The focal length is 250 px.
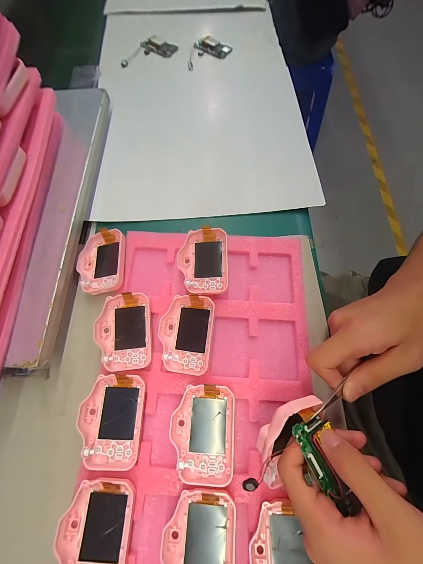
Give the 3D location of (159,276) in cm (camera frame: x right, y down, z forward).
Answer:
(-6.7, -0.7, 32.6)

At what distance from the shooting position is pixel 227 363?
0.943 feet

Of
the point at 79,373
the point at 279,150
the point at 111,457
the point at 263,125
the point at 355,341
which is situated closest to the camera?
the point at 355,341

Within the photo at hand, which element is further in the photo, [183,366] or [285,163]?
[285,163]

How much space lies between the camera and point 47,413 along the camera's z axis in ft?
0.90

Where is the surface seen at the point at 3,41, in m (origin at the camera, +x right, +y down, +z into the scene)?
(-0.226, -0.261, 0.275)

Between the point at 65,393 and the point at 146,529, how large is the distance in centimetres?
15.4

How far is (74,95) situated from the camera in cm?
40.2

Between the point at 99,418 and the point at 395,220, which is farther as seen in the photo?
the point at 395,220

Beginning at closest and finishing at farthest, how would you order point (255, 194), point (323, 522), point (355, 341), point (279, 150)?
point (323, 522) < point (355, 341) < point (279, 150) < point (255, 194)

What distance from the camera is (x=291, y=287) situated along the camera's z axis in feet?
1.04

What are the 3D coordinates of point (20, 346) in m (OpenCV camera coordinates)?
(-0.194, 0.065, 0.257)

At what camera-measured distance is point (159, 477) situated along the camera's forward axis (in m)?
0.24

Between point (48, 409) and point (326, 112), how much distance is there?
1393mm

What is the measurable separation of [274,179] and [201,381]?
96.9 centimetres

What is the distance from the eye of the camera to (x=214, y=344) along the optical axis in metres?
0.29

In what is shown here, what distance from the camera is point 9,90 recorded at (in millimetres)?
277

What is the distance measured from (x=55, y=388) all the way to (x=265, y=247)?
29.7 cm

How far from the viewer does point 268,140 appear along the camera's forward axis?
0.84 metres

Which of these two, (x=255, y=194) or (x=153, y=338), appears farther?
(x=255, y=194)

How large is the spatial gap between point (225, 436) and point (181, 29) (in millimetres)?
880

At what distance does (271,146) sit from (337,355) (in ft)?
2.79

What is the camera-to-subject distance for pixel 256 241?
0.33 m
